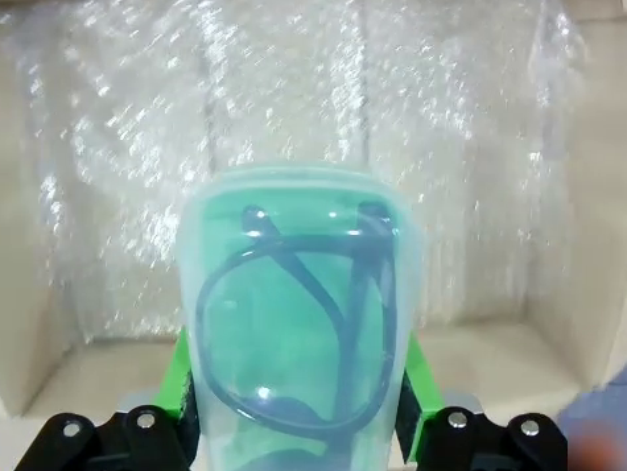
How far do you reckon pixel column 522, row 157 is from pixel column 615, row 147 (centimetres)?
7.0 centimetres

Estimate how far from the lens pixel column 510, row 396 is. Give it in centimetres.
25.4 centimetres

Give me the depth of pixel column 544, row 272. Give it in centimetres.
29.8 centimetres

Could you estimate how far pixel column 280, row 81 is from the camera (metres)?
0.272 metres

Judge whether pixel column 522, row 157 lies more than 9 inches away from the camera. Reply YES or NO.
YES

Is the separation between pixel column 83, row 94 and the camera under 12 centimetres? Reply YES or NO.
NO

